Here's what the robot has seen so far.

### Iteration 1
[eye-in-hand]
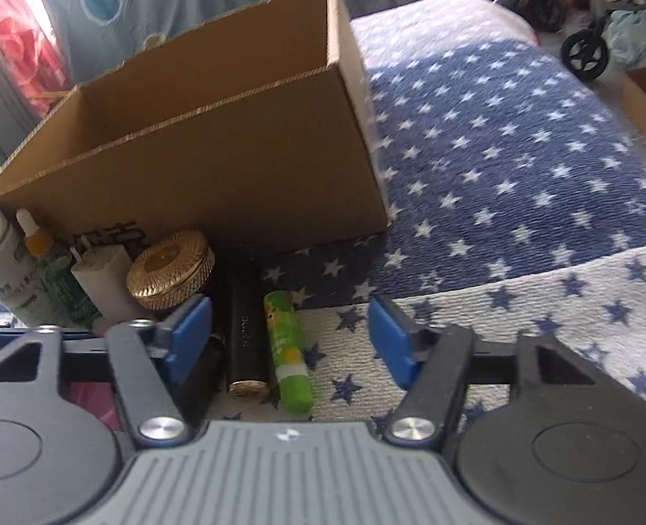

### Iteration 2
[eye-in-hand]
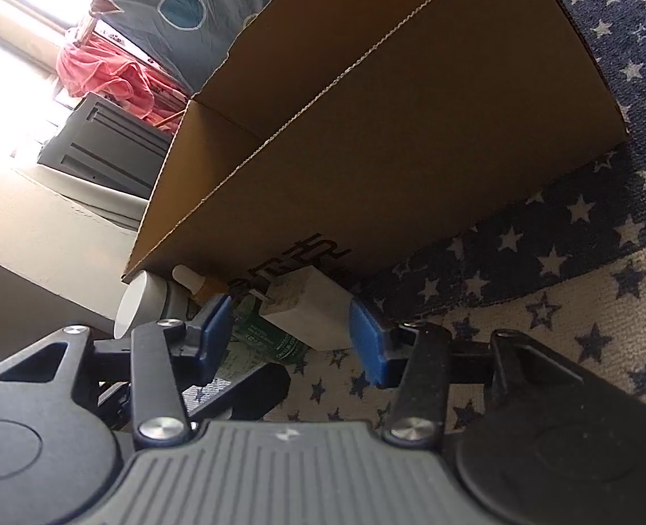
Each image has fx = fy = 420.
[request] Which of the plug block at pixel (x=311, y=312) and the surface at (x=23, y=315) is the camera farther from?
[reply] the surface at (x=23, y=315)
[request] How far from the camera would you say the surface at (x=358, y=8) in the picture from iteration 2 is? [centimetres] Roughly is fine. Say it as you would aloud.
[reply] thirty-two centimetres
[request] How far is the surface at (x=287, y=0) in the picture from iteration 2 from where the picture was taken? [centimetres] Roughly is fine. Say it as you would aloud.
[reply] thirty-two centimetres
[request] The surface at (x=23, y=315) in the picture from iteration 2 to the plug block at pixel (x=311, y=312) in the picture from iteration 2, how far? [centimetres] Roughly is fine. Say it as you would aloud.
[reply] one hundred twenty-six centimetres
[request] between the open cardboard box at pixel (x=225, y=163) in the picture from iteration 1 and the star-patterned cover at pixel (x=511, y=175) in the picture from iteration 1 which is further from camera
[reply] the star-patterned cover
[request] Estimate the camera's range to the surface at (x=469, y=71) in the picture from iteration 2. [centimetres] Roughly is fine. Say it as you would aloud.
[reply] fourteen centimetres
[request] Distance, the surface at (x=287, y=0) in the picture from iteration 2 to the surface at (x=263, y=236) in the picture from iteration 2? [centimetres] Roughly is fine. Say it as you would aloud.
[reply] twenty-three centimetres
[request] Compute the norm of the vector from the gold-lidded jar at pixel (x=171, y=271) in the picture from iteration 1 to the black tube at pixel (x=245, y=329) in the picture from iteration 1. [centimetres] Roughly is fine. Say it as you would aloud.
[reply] six centimetres
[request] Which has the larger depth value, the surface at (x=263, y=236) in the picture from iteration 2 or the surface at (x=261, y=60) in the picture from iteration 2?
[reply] the surface at (x=261, y=60) in the picture from iteration 2
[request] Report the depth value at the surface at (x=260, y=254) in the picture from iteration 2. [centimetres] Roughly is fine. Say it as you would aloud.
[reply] twenty-five centimetres
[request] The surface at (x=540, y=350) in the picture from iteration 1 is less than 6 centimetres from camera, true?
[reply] nope
